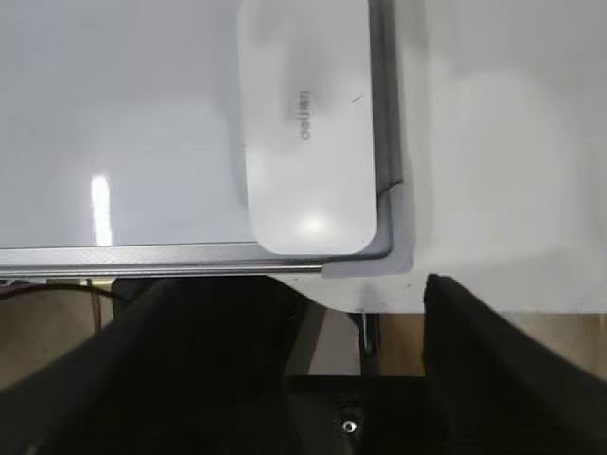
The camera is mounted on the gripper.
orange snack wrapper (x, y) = Not in frame.
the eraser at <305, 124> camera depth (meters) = 0.212
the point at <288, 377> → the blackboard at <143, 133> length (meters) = 0.166
